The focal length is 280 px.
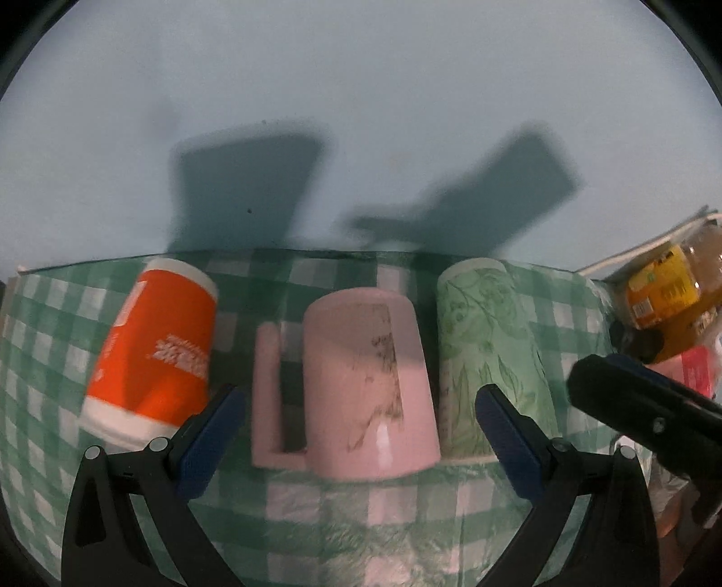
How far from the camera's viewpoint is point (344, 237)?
0.690 ft

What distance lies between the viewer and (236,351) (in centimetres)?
18.1

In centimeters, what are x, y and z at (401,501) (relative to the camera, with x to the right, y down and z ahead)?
(3.0, 14.1, 16.0)

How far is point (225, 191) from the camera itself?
15.0 centimetres

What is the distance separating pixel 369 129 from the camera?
0.122m

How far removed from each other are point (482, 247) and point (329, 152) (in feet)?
0.536

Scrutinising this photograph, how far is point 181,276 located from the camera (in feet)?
0.449

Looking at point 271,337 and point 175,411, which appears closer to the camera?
point 175,411

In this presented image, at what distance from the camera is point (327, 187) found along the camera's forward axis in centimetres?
15.9

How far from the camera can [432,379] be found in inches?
7.89

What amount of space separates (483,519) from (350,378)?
0.594ft

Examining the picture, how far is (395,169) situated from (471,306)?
0.096m

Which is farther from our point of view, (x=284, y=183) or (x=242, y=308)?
(x=242, y=308)

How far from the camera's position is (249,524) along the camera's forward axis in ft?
0.440

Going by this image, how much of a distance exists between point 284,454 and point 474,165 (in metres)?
0.218

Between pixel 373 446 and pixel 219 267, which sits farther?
pixel 219 267

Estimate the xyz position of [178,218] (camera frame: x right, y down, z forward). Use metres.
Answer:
(-0.131, -0.062, 0.163)

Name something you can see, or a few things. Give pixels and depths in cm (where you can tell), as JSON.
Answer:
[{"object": "yellow-labelled bottle", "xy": [662, 289]}, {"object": "checked cloth", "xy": [316, 510], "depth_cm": 14.9}]
